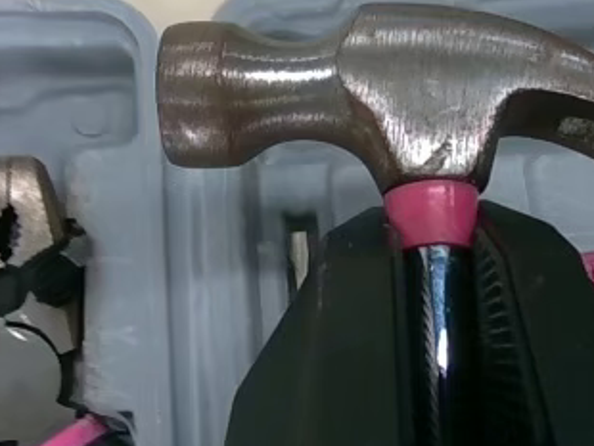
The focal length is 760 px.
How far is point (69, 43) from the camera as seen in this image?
174 mm

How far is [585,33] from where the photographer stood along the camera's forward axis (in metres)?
0.160

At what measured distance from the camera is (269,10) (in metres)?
0.165

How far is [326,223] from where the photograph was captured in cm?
16.0

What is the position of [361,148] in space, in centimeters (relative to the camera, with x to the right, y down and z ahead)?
(0.8, -1.0, 9.7)

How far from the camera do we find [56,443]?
15.5cm

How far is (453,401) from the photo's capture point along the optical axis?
0.266 feet

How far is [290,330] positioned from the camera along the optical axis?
0.245ft

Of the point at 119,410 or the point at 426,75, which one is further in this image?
the point at 119,410

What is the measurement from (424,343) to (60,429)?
99 millimetres

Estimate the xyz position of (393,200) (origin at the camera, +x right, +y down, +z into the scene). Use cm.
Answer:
(1.2, -0.3, 9.3)

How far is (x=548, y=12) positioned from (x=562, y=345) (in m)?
0.114

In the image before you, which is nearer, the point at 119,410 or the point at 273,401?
the point at 273,401

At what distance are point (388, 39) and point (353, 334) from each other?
42mm

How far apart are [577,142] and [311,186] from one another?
0.244 feet

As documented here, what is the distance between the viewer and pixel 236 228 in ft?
0.524

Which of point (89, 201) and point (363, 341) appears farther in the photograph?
point (89, 201)

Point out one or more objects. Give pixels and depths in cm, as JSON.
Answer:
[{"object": "hammer", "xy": [418, 96], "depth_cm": 9.3}]
